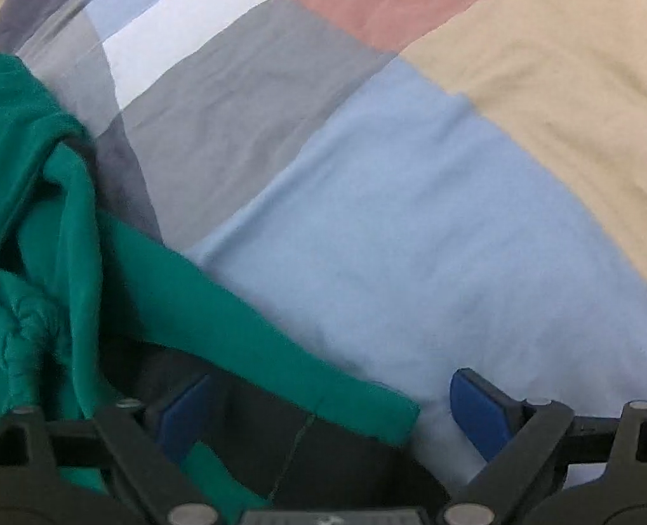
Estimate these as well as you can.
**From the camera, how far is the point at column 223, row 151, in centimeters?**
26.4

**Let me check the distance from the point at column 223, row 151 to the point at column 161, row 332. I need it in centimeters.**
11.1

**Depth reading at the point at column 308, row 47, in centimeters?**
27.7

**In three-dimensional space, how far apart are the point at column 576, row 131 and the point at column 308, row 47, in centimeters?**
17.8

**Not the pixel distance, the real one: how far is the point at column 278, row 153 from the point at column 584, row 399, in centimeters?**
18.5

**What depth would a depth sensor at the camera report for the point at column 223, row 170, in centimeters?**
25.6

